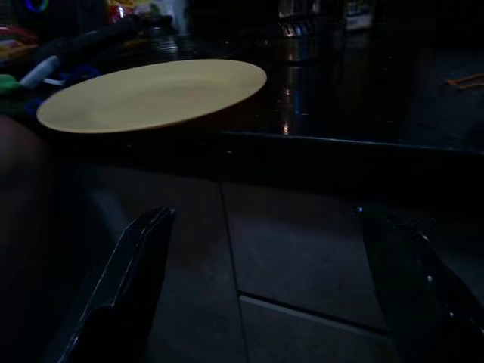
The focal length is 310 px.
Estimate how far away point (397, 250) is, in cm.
8.1
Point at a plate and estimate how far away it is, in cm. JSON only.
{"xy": [162, 94], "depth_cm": 34.3}
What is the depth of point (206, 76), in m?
0.364
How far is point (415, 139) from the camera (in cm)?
20.8
